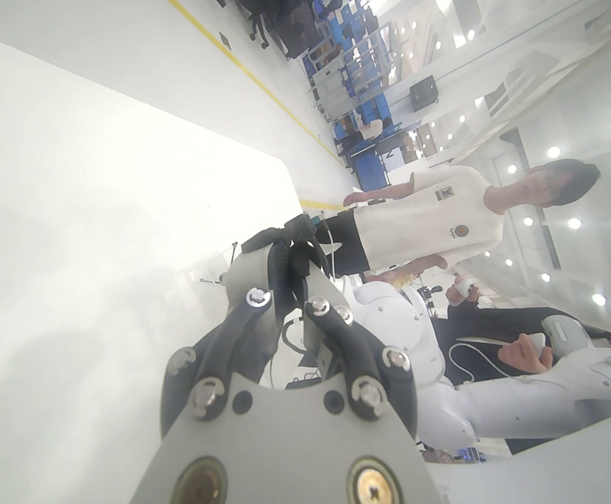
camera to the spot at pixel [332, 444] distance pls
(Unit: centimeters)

That's 5.2 centimeters.

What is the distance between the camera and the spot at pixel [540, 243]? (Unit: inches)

Looks like 163.9 inches.

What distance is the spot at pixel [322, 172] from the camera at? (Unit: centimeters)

The depth is 371.2 centimeters.

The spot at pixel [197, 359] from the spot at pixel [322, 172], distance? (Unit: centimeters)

My estimate is 393.4 centimeters.

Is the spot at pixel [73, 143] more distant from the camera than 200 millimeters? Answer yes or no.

Yes

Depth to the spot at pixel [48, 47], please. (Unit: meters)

It's about 0.839 meters away.

